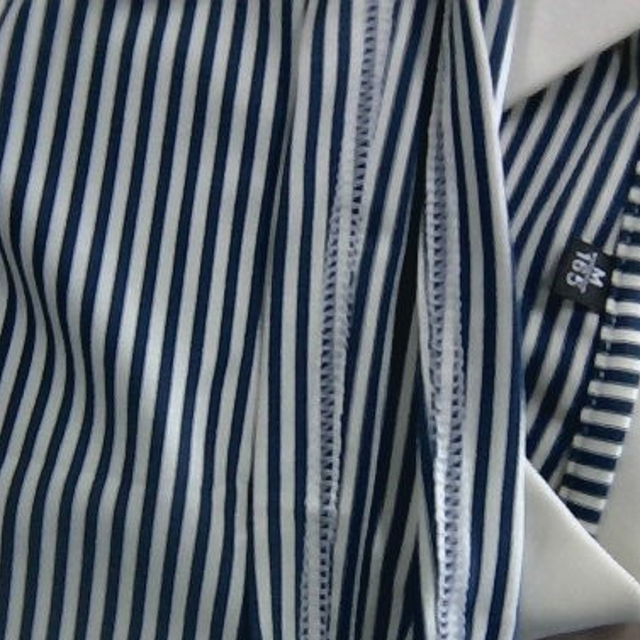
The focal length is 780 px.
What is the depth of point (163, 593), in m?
0.185
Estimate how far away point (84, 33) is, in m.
0.187
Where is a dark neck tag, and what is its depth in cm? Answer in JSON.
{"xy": [583, 275], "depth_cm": 18.7}
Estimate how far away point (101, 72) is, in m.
0.187
